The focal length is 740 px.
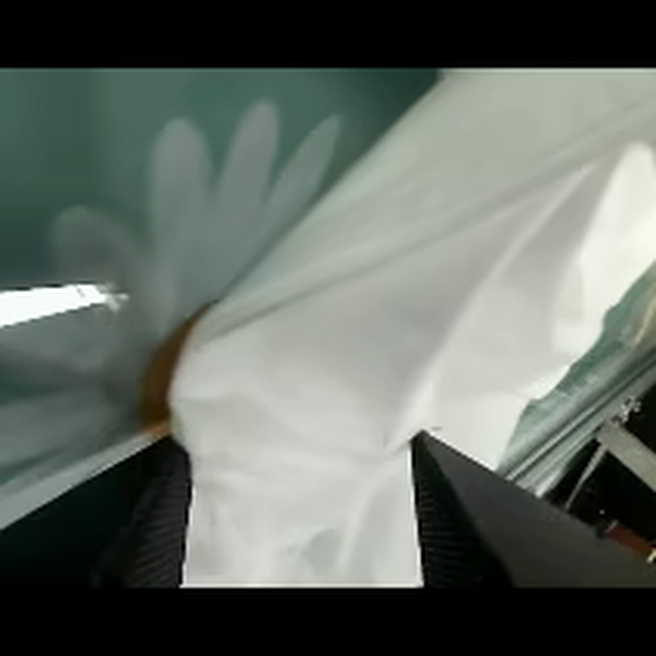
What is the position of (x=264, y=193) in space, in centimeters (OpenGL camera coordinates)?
(-1.3, 2.7, -15.0)

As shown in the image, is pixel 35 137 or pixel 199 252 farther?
pixel 199 252

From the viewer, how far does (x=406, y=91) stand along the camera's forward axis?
16.7cm

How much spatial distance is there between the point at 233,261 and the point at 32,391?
47 millimetres

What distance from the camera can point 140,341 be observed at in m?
0.147

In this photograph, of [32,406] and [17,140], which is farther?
[32,406]

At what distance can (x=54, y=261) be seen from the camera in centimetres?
12.2

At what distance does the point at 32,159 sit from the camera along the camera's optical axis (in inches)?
4.33

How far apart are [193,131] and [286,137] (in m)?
0.023

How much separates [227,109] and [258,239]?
0.106 ft

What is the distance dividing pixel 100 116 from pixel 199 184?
0.025 meters

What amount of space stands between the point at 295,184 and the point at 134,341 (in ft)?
0.153

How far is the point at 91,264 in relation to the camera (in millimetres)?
128

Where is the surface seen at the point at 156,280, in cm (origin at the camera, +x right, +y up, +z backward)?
(-3.3, 0.9, -14.1)

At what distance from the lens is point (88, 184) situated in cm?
11.9

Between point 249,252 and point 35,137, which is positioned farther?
point 249,252

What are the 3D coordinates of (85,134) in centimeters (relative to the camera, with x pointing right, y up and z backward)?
(-3.7, 3.0, -11.4)

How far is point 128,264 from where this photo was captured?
5.27 inches

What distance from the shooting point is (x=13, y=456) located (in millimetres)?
138

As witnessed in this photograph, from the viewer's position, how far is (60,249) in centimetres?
12.1
